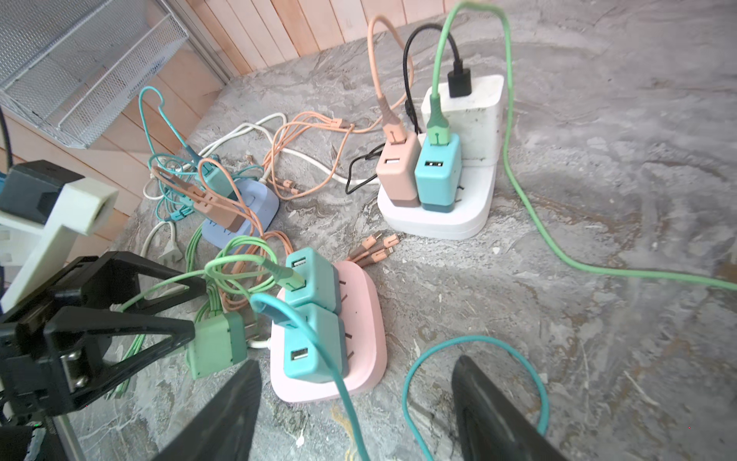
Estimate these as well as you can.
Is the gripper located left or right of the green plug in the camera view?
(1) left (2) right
2
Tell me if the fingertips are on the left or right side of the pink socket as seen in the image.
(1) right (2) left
2
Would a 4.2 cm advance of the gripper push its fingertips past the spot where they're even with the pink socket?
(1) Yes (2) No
2
